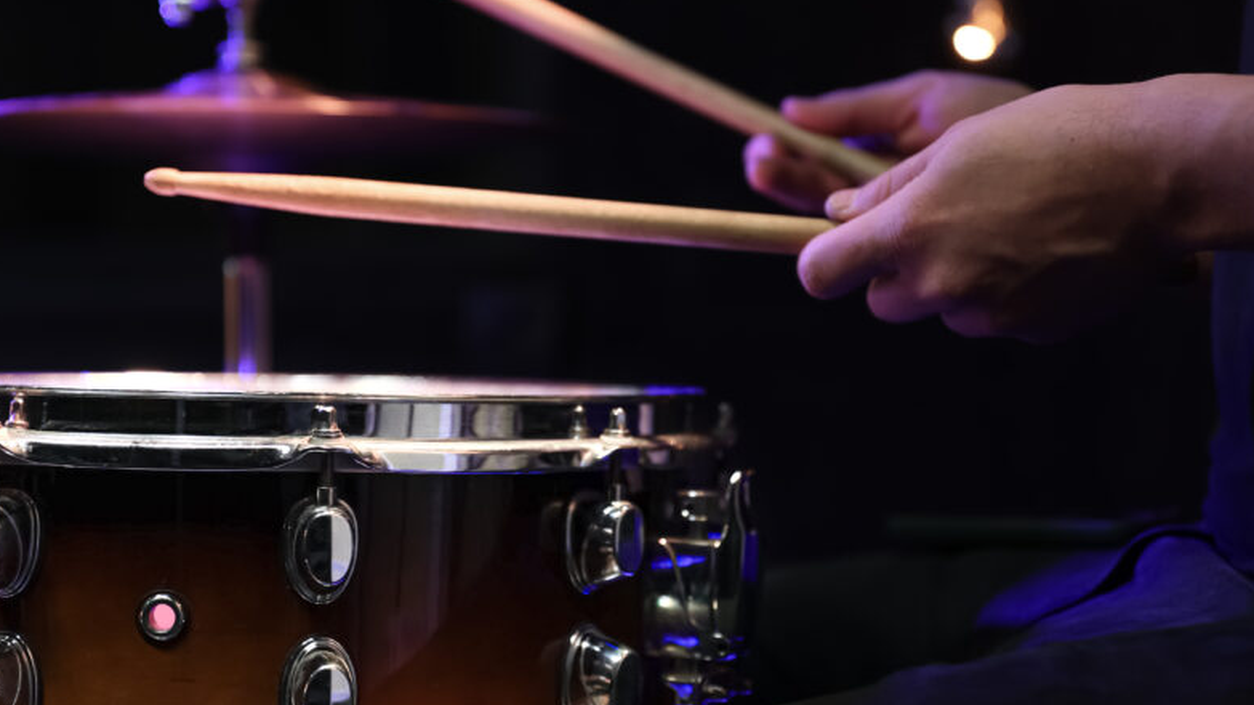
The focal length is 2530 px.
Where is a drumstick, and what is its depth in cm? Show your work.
Location: (494, 209)
Edge pixels: (144, 178), (828, 228)
Span in the image = √((828 - 144)² + (228 - 178)²) = 686 px
Actual span ≈ 25.5 cm
Depth = focal length × actual span / span in the image = 2530 × 25.5 / 686 = 94.0 cm
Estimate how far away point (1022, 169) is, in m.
0.873
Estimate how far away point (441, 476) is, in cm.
90.4
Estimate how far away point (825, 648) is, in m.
1.109
